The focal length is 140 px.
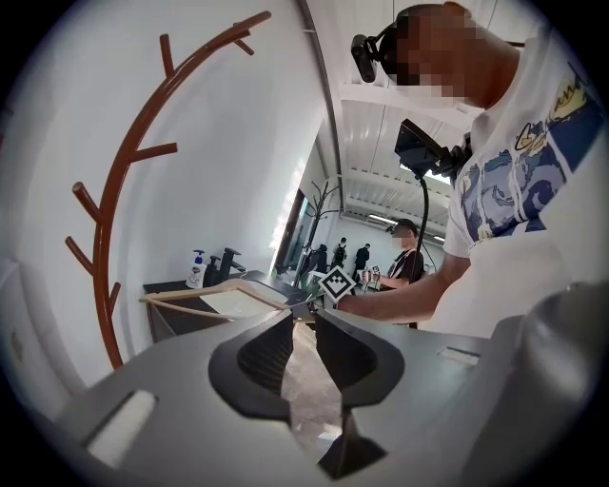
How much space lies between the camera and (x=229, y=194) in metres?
0.667

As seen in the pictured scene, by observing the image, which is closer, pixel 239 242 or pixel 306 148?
pixel 239 242

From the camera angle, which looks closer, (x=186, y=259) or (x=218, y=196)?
(x=186, y=259)

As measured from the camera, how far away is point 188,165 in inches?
16.68

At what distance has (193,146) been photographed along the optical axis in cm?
40.8

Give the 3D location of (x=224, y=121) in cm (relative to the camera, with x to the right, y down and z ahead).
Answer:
(-35.3, -52.9, 46.8)

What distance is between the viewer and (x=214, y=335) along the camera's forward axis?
0.061 meters

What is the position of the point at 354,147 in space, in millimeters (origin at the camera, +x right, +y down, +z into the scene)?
(852, -1620, 2141)

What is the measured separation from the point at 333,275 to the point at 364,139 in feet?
7.968

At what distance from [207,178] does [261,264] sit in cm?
79.6

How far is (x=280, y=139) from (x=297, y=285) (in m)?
1.274

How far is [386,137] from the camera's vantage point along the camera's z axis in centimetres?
163.8

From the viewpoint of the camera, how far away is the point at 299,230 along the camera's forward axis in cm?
244.9

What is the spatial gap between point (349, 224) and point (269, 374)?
14.731 feet

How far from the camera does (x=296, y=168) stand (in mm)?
1233

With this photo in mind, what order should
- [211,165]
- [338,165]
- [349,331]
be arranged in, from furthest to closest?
[338,165]
[211,165]
[349,331]

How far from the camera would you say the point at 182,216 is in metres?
0.468
